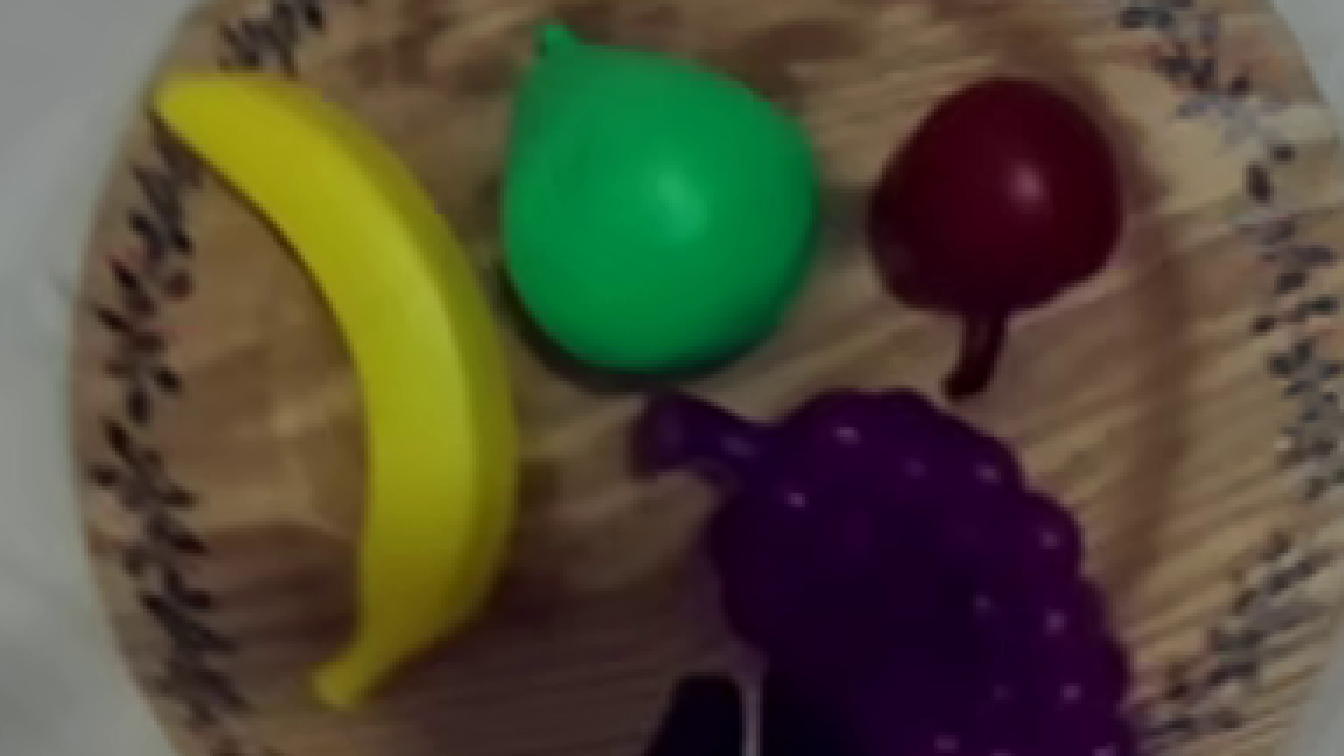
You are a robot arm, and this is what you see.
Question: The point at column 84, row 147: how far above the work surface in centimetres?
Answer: 0.0

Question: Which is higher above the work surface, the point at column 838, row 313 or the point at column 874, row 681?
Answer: point at column 874, row 681

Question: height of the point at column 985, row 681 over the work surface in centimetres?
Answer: 4.9

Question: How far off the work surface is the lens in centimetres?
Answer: 32.0

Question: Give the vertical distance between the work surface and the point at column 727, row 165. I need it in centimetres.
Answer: 6.0

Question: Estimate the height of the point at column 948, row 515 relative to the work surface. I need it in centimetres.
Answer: 5.0

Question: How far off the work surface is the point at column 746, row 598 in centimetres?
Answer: 3.8

